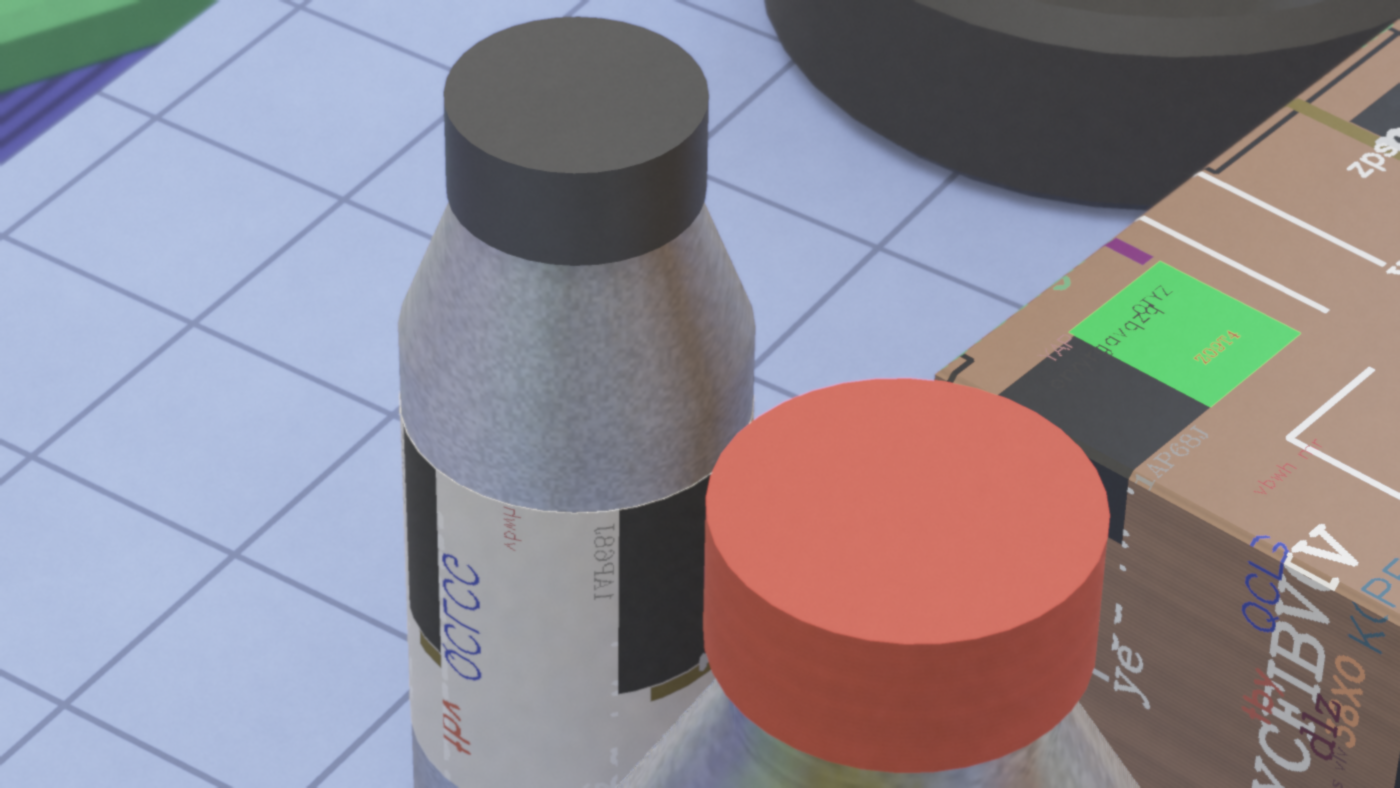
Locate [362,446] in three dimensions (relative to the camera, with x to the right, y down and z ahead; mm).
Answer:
(-47, 7, 636)

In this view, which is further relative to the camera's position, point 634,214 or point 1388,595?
point 634,214

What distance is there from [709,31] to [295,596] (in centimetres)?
14.3

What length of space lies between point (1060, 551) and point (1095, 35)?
33.0 cm

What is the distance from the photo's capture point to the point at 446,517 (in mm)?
536

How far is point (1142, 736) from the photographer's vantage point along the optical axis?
0.504 m

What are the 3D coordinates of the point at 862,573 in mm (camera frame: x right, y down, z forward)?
(12, 13, 334)

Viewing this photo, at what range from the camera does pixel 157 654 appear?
60.3 centimetres

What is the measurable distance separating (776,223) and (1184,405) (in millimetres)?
190

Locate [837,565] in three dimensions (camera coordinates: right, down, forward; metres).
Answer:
(0.010, 0.013, 0.335)

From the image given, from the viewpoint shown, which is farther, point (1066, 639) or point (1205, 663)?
point (1205, 663)

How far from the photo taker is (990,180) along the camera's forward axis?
0.678 m

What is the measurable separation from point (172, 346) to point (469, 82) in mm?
148

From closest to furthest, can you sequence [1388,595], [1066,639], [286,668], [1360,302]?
[1066,639], [1388,595], [1360,302], [286,668]

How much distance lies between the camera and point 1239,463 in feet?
1.591

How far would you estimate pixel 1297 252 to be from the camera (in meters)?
0.513

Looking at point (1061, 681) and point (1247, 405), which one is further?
point (1247, 405)

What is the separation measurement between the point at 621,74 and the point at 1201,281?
2.74 inches

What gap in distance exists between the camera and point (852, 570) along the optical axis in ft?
1.096

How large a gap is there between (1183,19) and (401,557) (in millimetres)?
139

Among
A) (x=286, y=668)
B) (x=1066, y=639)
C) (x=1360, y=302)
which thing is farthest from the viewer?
(x=286, y=668)

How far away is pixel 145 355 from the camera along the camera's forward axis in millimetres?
650

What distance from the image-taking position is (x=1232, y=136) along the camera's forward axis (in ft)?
2.189
